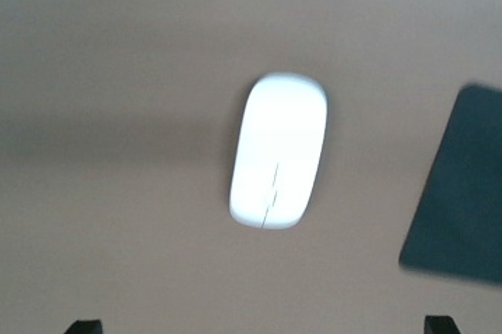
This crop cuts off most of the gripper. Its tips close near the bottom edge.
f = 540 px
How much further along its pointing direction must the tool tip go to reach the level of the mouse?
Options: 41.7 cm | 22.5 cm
22.5 cm
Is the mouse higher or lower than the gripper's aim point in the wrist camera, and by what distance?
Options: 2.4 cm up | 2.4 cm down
2.4 cm up
